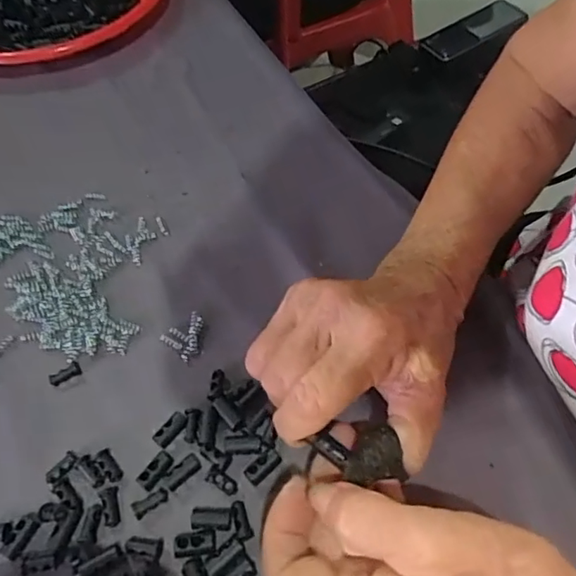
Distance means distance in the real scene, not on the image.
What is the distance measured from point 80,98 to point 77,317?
216 millimetres

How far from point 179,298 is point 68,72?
253 millimetres

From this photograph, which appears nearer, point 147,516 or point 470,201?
point 147,516

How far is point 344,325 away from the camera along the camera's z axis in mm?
233

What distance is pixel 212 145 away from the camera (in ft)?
1.333

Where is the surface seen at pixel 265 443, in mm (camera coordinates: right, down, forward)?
(-11, 78, 278)

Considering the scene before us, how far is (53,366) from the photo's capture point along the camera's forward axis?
1.009ft

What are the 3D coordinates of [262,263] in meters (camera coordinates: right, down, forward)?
(-0.018, -0.017, 0.373)

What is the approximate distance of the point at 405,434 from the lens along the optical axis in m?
0.236

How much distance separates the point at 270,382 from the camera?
0.810ft

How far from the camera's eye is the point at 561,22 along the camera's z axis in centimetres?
31.0

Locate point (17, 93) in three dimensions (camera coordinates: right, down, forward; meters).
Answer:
(-0.224, -0.161, 0.447)

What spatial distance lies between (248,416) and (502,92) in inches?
9.61

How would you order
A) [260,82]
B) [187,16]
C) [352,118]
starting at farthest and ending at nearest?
[352,118], [187,16], [260,82]

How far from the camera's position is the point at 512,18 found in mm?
673

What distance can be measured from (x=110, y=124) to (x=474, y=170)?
286 millimetres

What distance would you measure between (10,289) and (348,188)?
0.829 feet

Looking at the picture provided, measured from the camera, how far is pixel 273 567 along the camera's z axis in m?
0.216

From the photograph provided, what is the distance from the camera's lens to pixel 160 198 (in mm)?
378

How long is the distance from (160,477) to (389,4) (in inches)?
31.65

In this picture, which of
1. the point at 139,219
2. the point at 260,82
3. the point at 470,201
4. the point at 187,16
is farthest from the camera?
the point at 187,16

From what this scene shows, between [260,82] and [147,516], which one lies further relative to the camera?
[260,82]

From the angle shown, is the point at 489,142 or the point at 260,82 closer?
the point at 489,142
